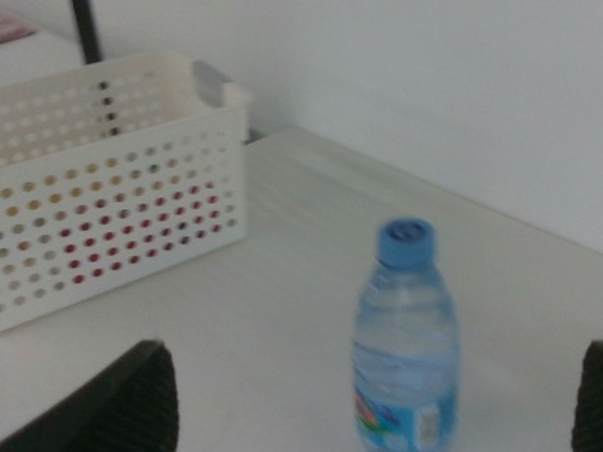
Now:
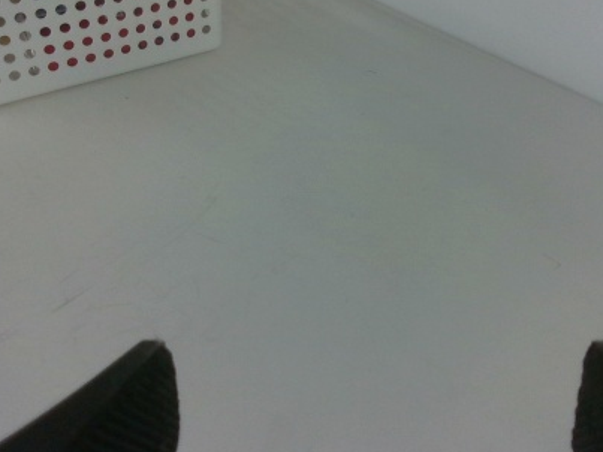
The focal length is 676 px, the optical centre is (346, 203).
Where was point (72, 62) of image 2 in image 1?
[97, 272]
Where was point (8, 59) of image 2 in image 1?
[32, 279]
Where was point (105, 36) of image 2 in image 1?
[130, 244]
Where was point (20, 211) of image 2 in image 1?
hidden
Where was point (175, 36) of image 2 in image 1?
[201, 234]
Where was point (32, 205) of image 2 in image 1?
hidden
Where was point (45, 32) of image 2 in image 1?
[70, 249]
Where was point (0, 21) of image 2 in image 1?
[25, 245]
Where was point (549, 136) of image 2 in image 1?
[594, 320]
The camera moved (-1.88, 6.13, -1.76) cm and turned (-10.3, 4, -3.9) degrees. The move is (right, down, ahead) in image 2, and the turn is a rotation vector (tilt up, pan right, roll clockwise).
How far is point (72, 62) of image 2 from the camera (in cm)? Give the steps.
Same point in image 1: (97, 272)
Lens distortion: small
Corrected for the turn = (97, 272) rotated by (10.3, -4, 3.9) degrees = (42, 131)
Shift in y = 131 − 62 = 69 px
Pixels from centre = 131 − 203 = -72 px
Depth = (focal length × move down − pixels from centre × move ahead) / shift = (676 × 6.13 − (-72) × (-1.76)) / 69 = (4143.88 − 126.72) / 69 = 4017.16 / 69 = 58.2 cm
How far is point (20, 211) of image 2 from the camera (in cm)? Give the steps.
Same point in image 1: hidden, so can't triangulate
Depth ≈ 48.8 cm
